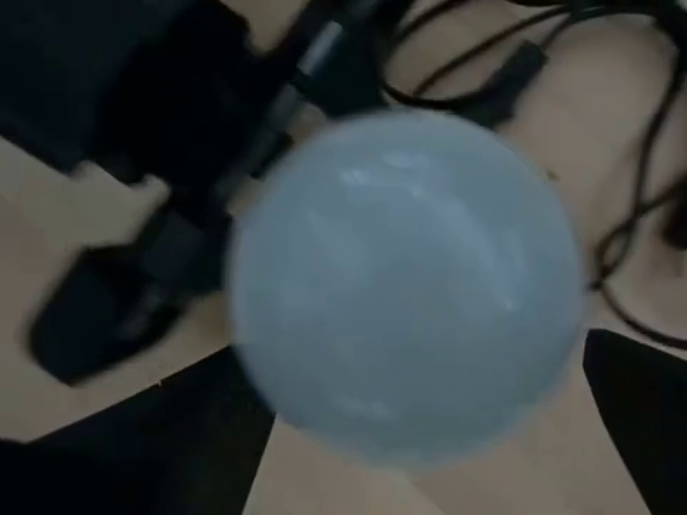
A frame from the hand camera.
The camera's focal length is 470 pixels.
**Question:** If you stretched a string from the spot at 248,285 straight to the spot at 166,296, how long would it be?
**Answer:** about 9.0 cm

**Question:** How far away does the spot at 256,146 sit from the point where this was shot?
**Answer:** about 16.2 cm

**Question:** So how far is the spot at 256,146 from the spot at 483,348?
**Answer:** about 11.2 cm

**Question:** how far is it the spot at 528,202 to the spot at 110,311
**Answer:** about 13.3 cm

